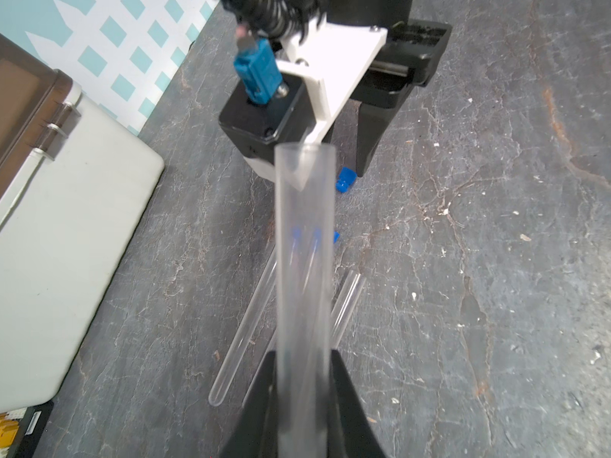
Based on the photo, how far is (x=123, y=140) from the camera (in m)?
0.309

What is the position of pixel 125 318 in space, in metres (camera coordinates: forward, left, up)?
(0.303, 0.213, -0.099)

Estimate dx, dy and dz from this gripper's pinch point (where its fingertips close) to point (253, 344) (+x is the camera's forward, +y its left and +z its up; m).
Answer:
(0.139, 0.046, -0.051)

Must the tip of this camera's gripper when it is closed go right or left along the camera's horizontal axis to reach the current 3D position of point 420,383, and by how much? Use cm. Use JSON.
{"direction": "right", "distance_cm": 8.2}

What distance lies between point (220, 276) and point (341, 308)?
0.441 feet

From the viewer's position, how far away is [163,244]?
0.323 metres

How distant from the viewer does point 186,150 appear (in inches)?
14.73

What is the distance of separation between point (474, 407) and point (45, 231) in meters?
0.396

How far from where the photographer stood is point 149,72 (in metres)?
0.473

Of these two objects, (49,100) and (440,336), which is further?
(49,100)

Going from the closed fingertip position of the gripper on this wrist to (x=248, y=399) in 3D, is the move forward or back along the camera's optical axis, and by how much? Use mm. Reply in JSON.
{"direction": "back", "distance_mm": 32}

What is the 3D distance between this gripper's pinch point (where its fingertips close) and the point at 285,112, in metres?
0.090

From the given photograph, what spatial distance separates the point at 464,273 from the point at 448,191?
0.218ft

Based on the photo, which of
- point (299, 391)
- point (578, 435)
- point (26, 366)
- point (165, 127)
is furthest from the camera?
point (165, 127)

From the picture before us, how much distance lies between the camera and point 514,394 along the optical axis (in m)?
0.166

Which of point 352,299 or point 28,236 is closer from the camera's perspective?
point 352,299

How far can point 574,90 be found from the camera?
0.213 metres

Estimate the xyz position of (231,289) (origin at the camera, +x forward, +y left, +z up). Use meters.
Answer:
(0.264, 0.075, -0.058)

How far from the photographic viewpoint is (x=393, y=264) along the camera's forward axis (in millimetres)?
217

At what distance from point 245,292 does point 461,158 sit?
23.2 cm

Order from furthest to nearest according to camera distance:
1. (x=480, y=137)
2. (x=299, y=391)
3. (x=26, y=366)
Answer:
(x=26, y=366) > (x=480, y=137) > (x=299, y=391)

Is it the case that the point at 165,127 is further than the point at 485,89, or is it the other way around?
the point at 165,127

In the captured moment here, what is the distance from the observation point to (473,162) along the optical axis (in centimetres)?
22.2

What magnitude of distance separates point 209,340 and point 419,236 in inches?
8.54

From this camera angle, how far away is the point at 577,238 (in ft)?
0.591

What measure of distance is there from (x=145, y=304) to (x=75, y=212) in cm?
12.1

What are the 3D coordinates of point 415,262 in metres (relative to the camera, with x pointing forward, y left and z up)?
(0.212, -0.090, -0.025)
